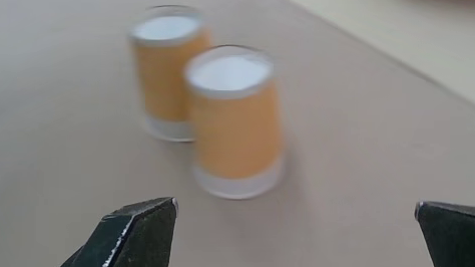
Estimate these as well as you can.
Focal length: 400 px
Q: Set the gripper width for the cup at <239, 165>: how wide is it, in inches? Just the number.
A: 2.3
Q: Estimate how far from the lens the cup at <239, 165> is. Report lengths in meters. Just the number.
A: 0.268
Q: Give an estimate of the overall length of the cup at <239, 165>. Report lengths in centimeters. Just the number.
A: 10.4
